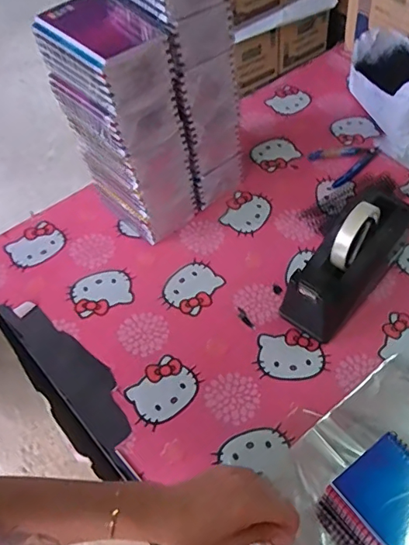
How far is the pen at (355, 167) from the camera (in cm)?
80.7
